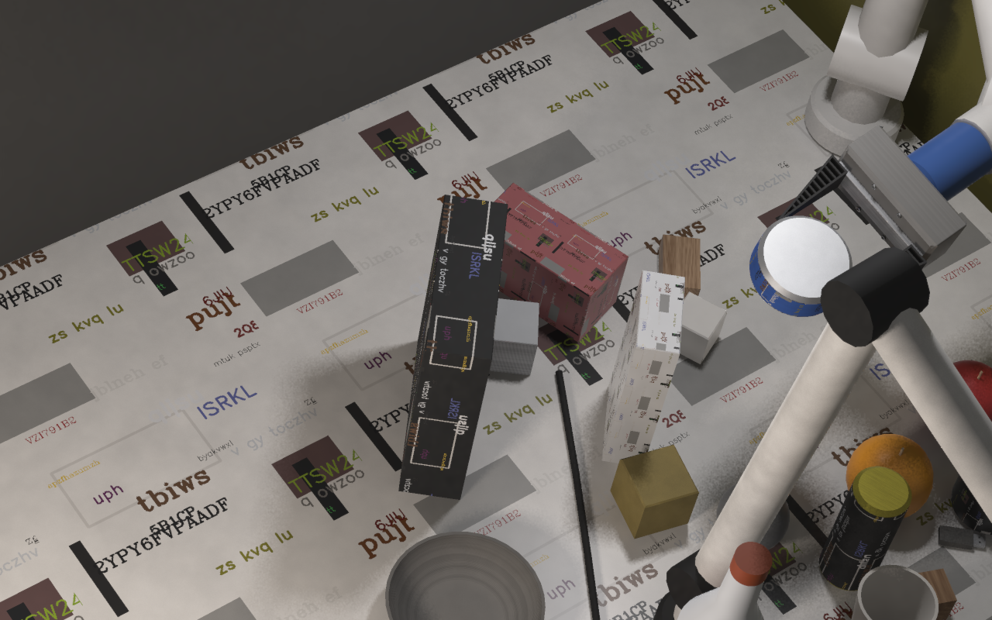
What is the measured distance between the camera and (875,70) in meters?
2.51

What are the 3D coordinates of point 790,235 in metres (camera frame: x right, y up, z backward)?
(0.254, 0.065, -2.159)

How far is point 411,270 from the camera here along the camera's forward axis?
7.990 feet

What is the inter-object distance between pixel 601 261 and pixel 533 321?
0.295ft

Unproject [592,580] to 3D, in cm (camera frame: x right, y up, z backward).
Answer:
(8.7, -24.3, -224.1)

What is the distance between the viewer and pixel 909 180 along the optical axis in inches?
86.34

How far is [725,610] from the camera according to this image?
1966 millimetres

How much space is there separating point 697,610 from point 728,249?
59.8cm

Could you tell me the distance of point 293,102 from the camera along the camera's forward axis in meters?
2.47

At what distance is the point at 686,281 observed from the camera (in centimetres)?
244.4

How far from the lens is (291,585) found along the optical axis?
220.5 centimetres

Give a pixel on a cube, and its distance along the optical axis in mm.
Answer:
[700, 327], 2387 mm

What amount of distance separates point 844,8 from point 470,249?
0.72m

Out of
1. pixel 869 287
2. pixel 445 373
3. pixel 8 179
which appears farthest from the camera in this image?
pixel 8 179

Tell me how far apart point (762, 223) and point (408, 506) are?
1.678 ft

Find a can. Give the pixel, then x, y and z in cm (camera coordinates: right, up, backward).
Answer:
(865, 526), at (32.4, -19.0, -219.3)

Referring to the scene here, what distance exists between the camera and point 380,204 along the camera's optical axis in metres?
2.48

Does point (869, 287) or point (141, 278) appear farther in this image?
point (141, 278)
